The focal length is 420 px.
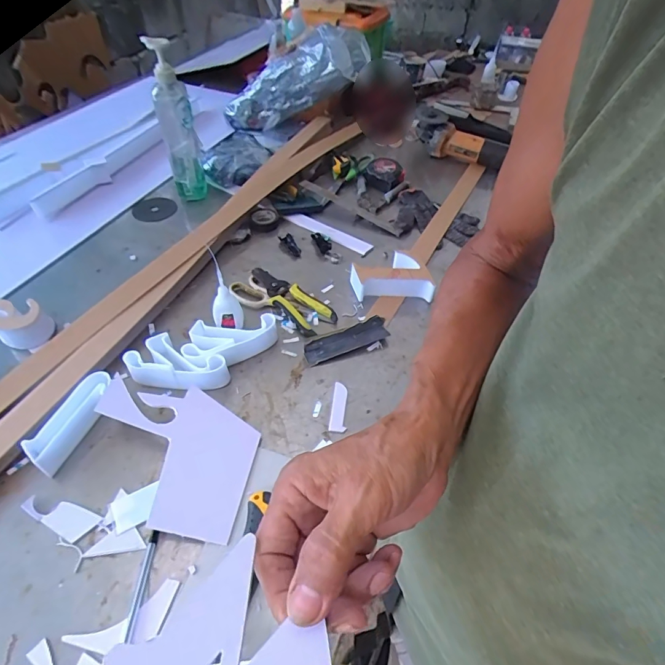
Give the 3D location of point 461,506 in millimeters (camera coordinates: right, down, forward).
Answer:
(83, 112, 271)

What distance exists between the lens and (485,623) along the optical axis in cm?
24.9

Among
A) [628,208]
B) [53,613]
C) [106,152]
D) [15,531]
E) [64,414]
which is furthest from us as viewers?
[106,152]

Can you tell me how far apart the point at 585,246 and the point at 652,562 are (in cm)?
15.5

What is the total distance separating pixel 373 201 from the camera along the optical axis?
3.055 feet

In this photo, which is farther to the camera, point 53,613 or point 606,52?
point 53,613

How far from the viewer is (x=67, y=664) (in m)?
0.386

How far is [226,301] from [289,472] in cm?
43.4

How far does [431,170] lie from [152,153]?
67.9cm

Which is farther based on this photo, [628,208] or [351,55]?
[351,55]

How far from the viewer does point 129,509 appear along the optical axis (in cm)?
47.6

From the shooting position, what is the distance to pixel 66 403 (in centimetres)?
52.5

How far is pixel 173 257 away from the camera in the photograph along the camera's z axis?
2.342 feet

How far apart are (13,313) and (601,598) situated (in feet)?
2.463

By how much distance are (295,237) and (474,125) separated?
2.124 feet

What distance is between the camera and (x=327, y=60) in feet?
3.363

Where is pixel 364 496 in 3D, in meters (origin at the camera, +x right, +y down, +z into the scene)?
(0.016, 0.081, 0.207)

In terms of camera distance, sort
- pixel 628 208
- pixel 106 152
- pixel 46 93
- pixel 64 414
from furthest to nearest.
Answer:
pixel 46 93 → pixel 106 152 → pixel 64 414 → pixel 628 208

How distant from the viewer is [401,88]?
1362mm

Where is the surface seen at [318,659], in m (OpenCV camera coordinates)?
(-0.006, 0.145, 0.187)

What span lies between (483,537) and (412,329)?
45.1 cm

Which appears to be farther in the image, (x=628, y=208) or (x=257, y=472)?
(x=257, y=472)

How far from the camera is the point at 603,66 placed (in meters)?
0.196
